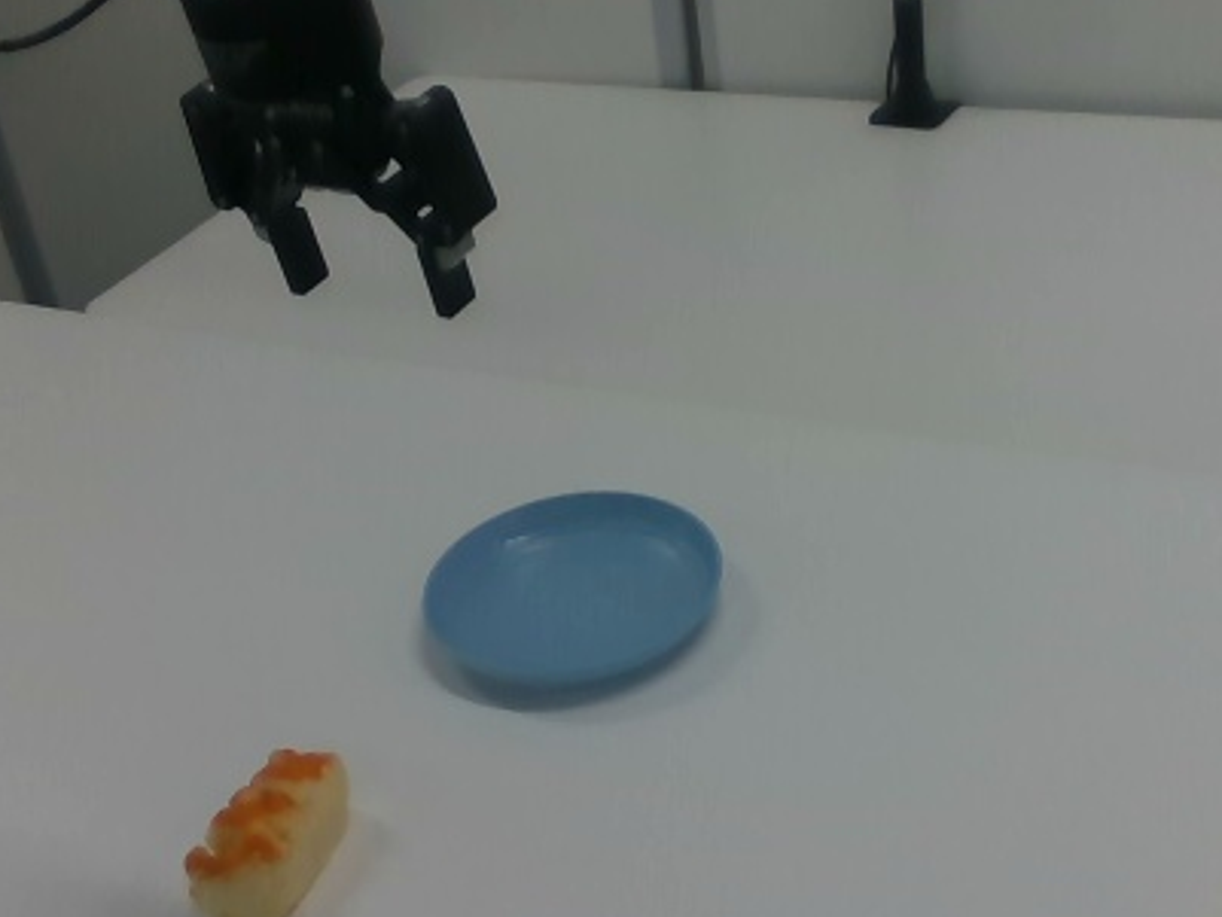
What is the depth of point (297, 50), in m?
0.752
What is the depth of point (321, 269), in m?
0.883
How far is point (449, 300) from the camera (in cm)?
82.2
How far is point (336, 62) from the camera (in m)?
0.761
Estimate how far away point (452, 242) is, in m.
0.807
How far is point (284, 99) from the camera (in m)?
0.762
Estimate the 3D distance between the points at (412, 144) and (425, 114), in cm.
1.4
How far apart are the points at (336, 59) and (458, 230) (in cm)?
8.5
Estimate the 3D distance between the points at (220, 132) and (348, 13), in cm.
10.5
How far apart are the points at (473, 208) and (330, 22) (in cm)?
9.6
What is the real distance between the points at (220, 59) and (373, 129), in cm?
6.8
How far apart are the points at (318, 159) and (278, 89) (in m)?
0.042
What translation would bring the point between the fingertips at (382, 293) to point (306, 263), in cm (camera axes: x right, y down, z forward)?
-3.8, -1.6, 1.6
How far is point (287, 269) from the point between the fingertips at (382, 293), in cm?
4.8
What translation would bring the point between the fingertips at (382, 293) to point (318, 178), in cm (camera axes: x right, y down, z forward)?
-2.2, -4.6, -4.4
